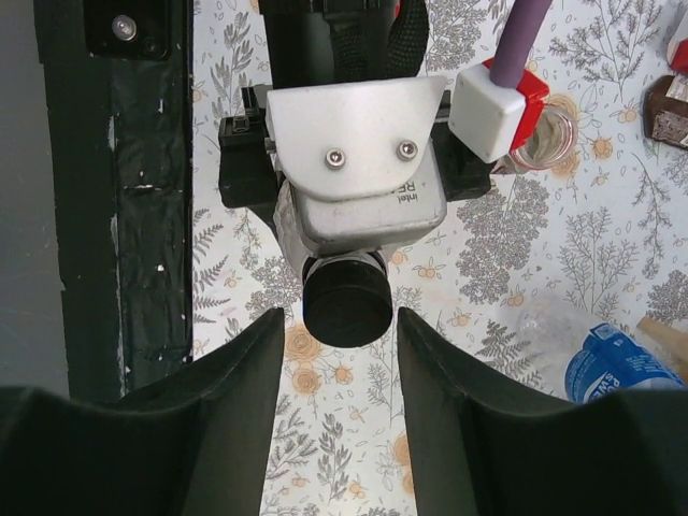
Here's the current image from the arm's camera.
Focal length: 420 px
* **pixel column 596, row 84 depth (cm):** 38.7
* **which nearer pixel column 536, row 266 vs pixel column 327, row 83:** pixel column 327, row 83
* **pixel column 333, row 402 vs pixel column 264, row 195 nearer:** pixel column 264, row 195
* **true distance pixel column 264, row 195 to pixel column 596, row 84 (cm):** 37.2
* **pixel column 54, row 113 camera range (cm):** 37.3
* **camera depth of pixel column 653, row 73 (cm):** 38.7
